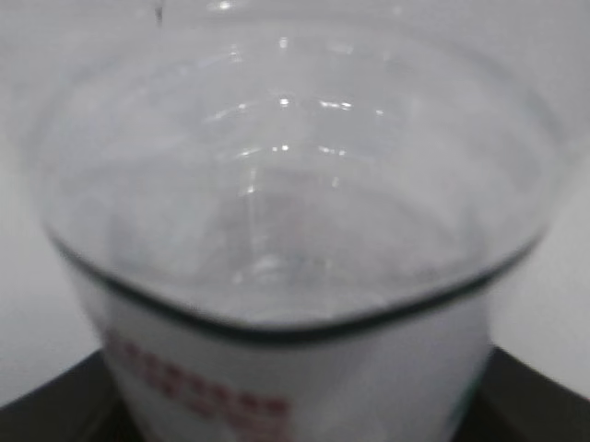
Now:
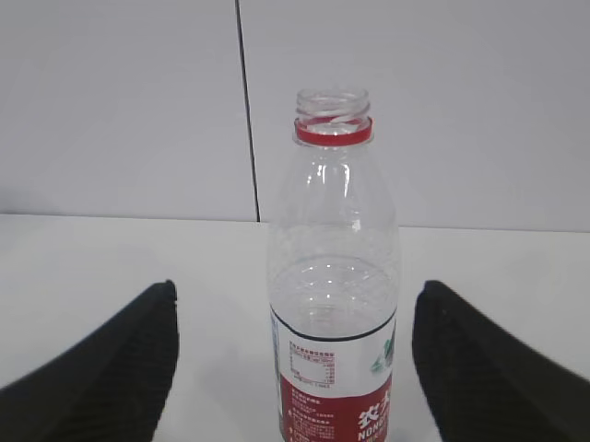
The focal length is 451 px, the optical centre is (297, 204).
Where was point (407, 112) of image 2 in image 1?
out of view
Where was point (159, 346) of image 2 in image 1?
on the gripper
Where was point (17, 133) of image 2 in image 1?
out of view
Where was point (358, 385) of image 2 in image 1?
out of view
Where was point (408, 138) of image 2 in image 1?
out of view
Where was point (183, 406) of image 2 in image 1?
out of view
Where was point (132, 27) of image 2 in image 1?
out of view
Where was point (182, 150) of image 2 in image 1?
out of view
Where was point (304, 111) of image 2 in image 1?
out of view
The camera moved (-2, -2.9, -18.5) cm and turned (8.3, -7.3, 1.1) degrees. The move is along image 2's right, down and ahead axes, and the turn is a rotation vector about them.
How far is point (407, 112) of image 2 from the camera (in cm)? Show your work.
In image 1: out of view, so can't triangulate
Estimated depth: about 44.5 cm
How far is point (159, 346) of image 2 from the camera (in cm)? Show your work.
In image 1: it moves with the camera, so can't triangulate
Estimated depth: about 10.5 cm
